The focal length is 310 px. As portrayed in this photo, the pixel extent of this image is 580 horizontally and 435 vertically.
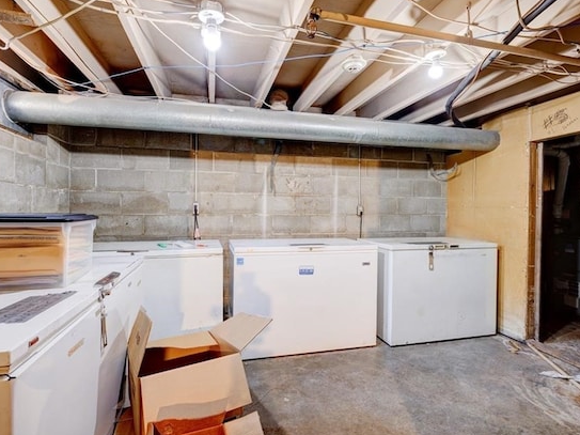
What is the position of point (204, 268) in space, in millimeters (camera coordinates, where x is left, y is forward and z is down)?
(636, 2343, 382)

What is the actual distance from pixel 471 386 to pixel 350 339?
90 centimetres

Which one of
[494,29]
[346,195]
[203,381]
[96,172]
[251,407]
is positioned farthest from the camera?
[346,195]

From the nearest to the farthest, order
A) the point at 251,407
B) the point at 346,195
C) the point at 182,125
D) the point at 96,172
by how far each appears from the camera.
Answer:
the point at 251,407
the point at 182,125
the point at 96,172
the point at 346,195

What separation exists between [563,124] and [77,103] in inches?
142

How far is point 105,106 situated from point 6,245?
142cm

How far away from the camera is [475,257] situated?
2.84 meters

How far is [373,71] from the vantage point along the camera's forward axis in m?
2.28

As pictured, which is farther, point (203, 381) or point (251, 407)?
point (251, 407)

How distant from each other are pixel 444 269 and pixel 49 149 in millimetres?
3380

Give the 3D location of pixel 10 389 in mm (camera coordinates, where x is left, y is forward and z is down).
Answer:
(607, 692, 373)

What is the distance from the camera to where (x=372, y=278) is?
2.65m

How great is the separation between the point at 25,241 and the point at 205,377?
2.83ft

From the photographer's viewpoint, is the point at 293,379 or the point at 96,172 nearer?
the point at 293,379

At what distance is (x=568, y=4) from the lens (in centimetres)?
134

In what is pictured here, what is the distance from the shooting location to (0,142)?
72.9 inches

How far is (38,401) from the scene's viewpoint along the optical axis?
2.61 feet

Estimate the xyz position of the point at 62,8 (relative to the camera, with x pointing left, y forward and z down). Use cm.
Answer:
(114, 157, -105)

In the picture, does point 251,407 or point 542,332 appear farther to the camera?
point 542,332

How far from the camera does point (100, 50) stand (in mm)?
2151

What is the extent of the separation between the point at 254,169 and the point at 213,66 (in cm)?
126

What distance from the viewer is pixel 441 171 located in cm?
359

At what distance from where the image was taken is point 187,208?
118 inches
